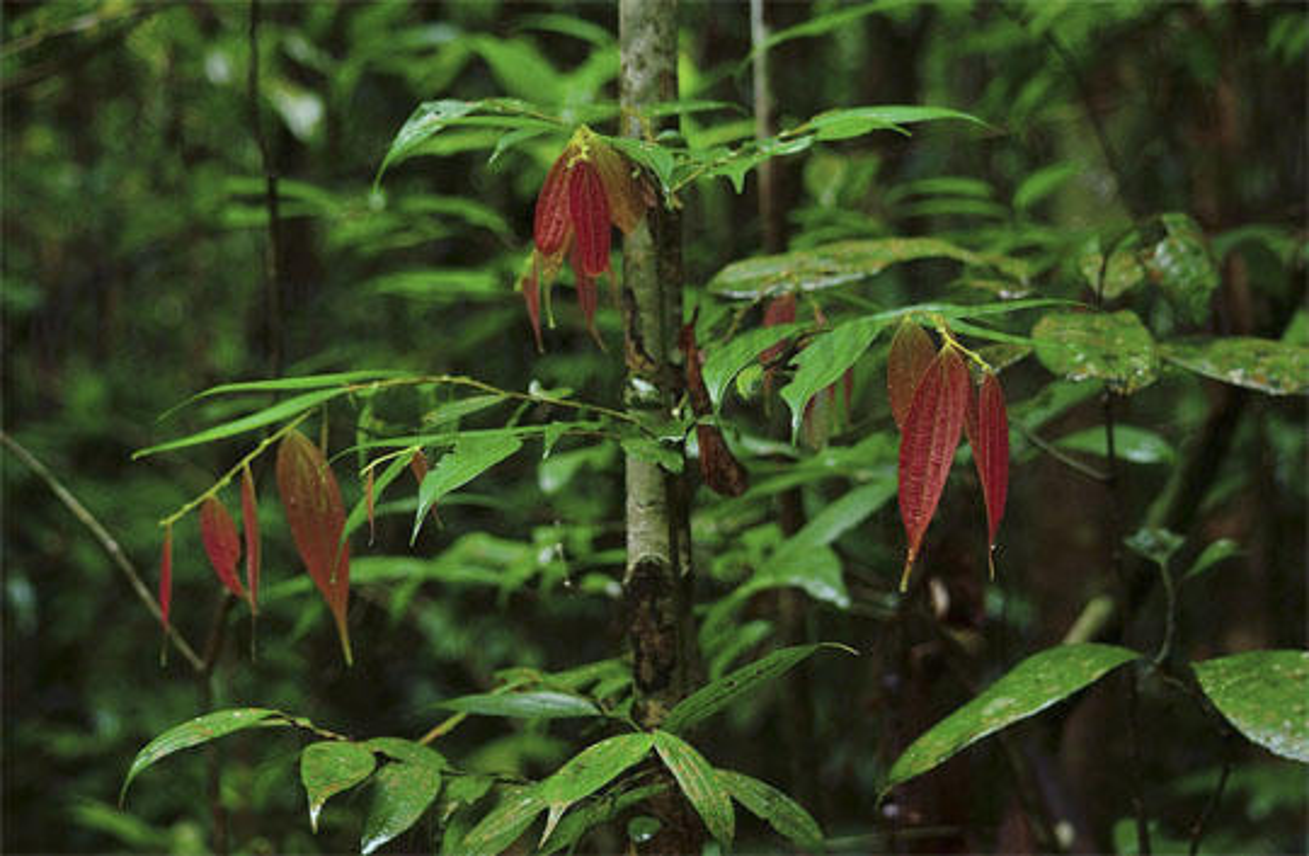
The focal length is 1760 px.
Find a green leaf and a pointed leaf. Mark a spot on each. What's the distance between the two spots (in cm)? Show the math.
Green leaf: at (844, 265), depth ≈ 134.4 cm
Pointed leaf: at (1009, 704), depth ≈ 123.9 cm
Difference across the image ≈ 33.5 cm
Depth difference = 134.4 - 123.9 = 10.5 cm
Total distance = sqrt(difference across the image^2 + depth difference^2) = sqrt(33.5^2 + 10.5^2) = 35.1 cm
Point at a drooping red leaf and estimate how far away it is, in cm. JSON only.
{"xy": [929, 444], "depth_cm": 104.3}
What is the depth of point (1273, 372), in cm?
130.5
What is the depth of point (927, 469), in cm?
103.9
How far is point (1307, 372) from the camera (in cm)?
129.6
